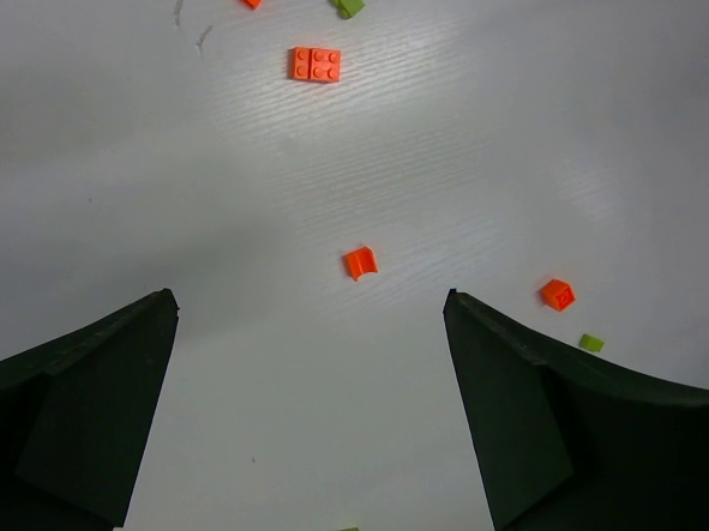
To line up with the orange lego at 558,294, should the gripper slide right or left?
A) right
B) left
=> A)
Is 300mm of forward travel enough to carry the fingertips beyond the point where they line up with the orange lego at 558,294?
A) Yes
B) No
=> A)
